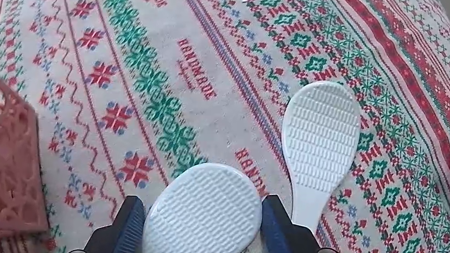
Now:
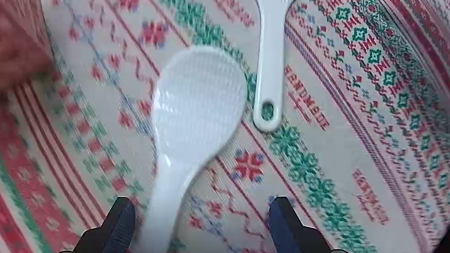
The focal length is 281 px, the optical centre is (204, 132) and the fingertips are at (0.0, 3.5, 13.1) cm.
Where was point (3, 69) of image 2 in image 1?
[0, 219]
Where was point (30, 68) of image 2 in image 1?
[25, 228]
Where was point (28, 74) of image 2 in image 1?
[23, 233]
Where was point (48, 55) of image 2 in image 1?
[43, 218]
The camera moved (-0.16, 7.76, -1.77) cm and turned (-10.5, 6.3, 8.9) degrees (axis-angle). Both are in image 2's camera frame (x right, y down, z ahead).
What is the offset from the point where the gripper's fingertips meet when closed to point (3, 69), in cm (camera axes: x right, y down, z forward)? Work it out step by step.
Match in image 1: (0, 219)
Lens distortion: too large to triangulate
Estimated depth ≈ 11.2 cm
Right of the camera ≈ -10.1 cm
Down from the camera ≈ -3.1 cm
From the fingertips = (right, down, depth) − fingertips = (-10.1, -3.1, 11.2) − (0.0, 3.5, 13.1) = (-10.1, -6.6, -1.9) cm
Between the fingers? no
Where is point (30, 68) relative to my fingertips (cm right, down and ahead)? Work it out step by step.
Match in image 1: (25, 228)
Lens distortion: too large to triangulate
Estimated depth ≈ 12.6 cm
Right of the camera ≈ -9.3 cm
Down from the camera ≈ -3.4 cm
From the fingertips = (right, down, depth) − fingertips = (-9.3, -3.4, 12.6) − (0.0, 3.5, 13.1) = (-9.3, -6.9, -0.5) cm
Between the fingers? no
